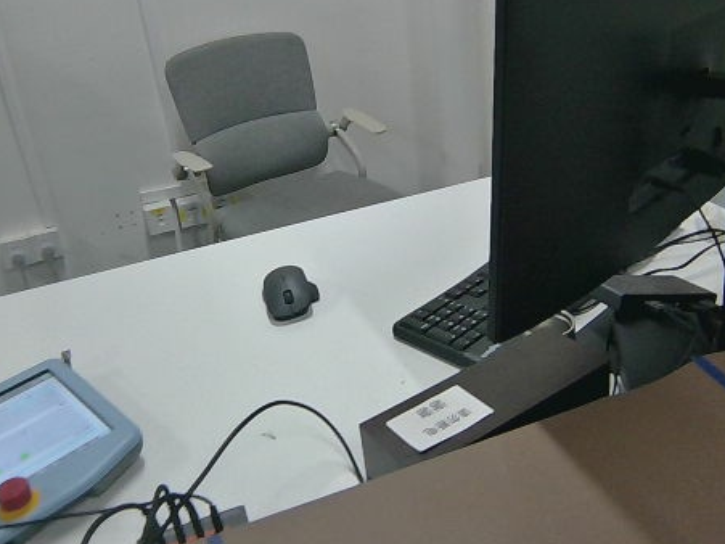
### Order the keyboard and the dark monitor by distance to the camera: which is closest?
The dark monitor.

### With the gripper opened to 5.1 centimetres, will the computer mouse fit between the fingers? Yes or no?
No.

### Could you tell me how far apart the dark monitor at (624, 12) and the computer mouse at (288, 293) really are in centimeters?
53.7 centimetres.

